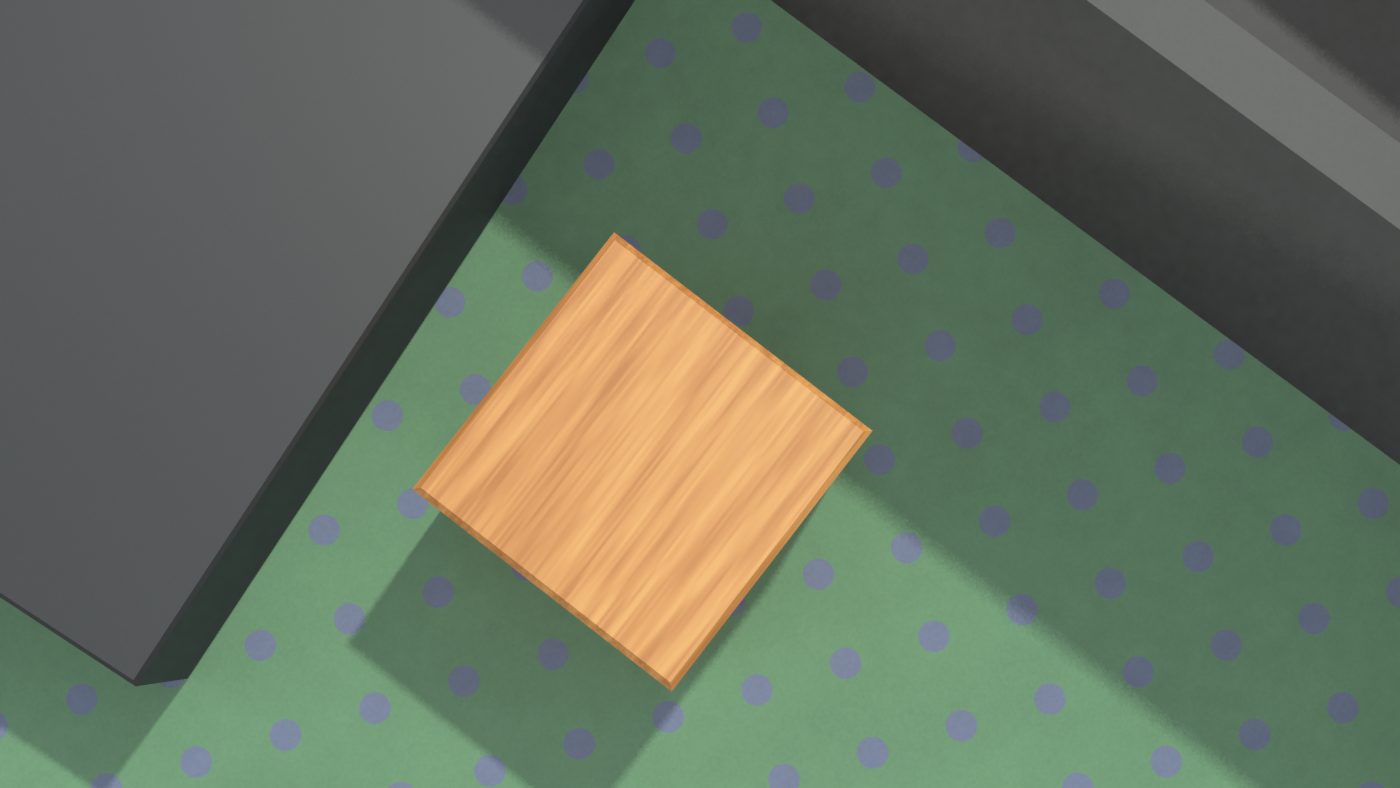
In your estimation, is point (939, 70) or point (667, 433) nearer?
point (667, 433)

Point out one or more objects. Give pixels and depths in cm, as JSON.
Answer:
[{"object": "cube", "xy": [642, 461], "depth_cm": 39.6}]

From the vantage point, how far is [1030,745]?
44.7cm

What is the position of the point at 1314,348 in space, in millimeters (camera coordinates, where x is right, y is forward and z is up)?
(110, 420, 8)

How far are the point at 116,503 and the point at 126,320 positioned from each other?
0.032 metres

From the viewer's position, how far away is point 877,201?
0.456 metres

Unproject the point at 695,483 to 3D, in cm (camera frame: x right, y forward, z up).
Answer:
(-0.1, 39.6, -1.5)

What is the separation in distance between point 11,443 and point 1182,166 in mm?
204

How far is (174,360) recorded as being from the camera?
1.344ft

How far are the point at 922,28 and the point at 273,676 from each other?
17.2 cm

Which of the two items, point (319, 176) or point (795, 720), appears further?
point (795, 720)

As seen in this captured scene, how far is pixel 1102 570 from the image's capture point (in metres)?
0.450

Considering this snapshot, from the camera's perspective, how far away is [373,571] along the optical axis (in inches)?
17.71

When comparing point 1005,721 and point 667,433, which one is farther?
point 1005,721

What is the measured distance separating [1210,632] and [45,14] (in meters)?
0.243

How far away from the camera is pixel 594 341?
0.398 meters

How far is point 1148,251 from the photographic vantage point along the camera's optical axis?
437mm

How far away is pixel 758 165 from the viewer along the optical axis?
1.499ft
